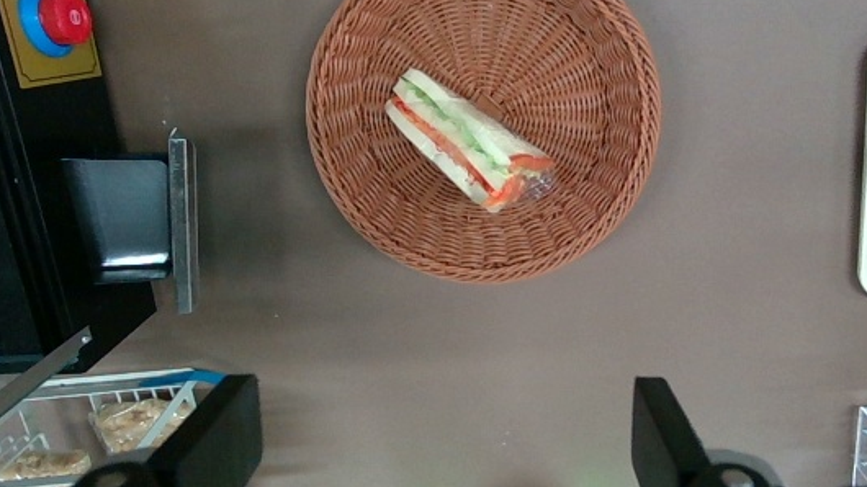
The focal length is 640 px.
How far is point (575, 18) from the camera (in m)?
0.535
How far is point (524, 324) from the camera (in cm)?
64.7
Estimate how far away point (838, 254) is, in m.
0.618
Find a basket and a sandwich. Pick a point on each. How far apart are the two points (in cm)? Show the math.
Basket: at (575, 46), depth: about 54.6 cm
Sandwich: at (465, 138), depth: about 48.8 cm
Difference across the image: about 12.3 cm
Depth difference = 54.6 - 48.8 = 5.8 cm
Total distance = sqrt(difference across the image^2 + depth difference^2) = sqrt(12.3^2 + 5.8^2) = 13.6 cm
